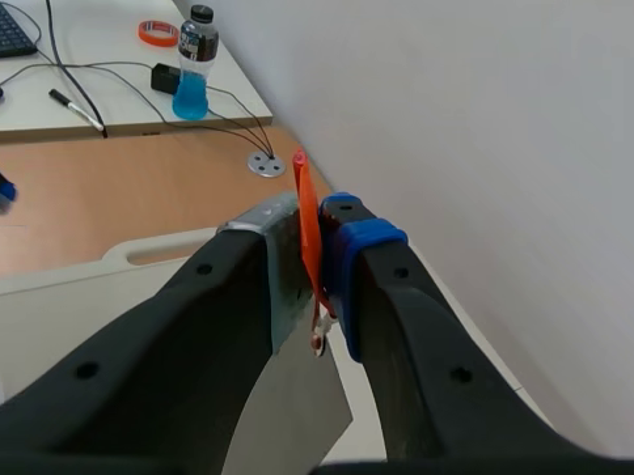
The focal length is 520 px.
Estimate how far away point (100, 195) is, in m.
0.807
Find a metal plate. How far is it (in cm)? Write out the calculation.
Position in the image: (260, 164)
Edge pixels: (248, 160), (285, 170)
Apparent size = √((285 - 248)² + (170 - 160)²) = 38 px
Physical size ≈ 7.2 cm
Distance from the camera = focal length · physical size / apparent size = 520 · 7.2 / 38 = 98.5 cm
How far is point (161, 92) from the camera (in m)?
1.029
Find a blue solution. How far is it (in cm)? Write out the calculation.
Position in the image: (190, 98)
Edge pixels: (190, 72), (190, 119)
Apparent size = 119 - 72 = 47 px
Physical size ≈ 9.0 cm
Distance from the camera = focal length · physical size / apparent size = 520 · 9.0 / 47 = 99.6 cm
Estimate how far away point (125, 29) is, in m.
1.159
